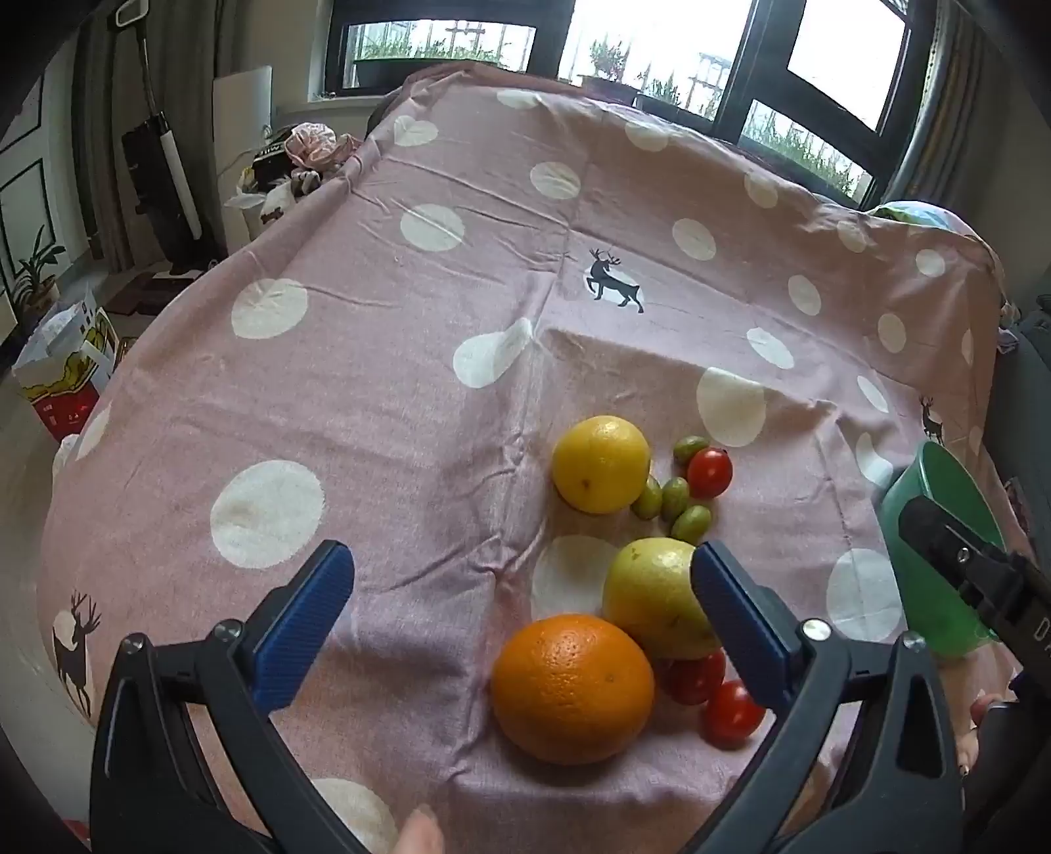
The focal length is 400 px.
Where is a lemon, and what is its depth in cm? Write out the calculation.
Position in the image: (600, 460)
Edge pixels: (601, 416), (601, 514)
Size in the image = 514 - 416 = 98 px
Physical size ≈ 5.1 cm
Distance = focal length × physical size / size in the image = 400 × 5.1 / 98 = 20.8 cm
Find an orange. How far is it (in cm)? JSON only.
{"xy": [571, 689], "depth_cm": 11.7}
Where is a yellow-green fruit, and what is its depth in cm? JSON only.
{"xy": [648, 597], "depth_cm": 15.0}
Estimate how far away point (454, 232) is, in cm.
35.5
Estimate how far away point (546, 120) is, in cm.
42.7
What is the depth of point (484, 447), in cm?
21.0
